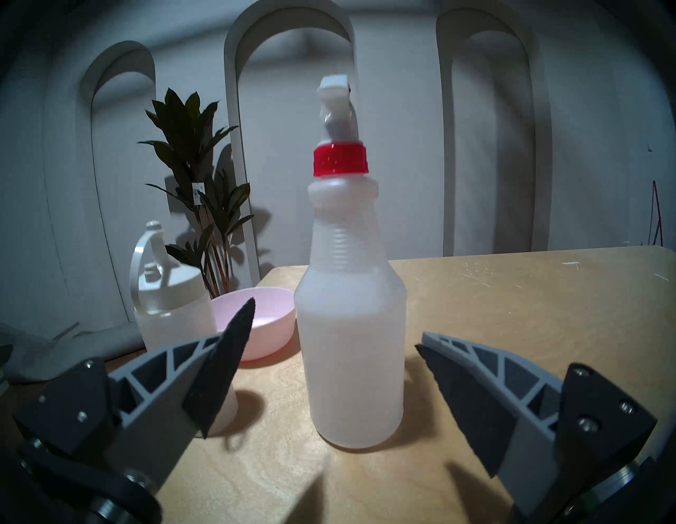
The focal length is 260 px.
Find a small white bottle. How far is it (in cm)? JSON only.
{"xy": [170, 295], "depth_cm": 15.5}
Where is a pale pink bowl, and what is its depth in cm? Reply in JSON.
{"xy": [273, 326], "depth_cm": 26.1}
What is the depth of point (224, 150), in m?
1.507
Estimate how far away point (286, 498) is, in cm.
13.5
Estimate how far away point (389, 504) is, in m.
0.127
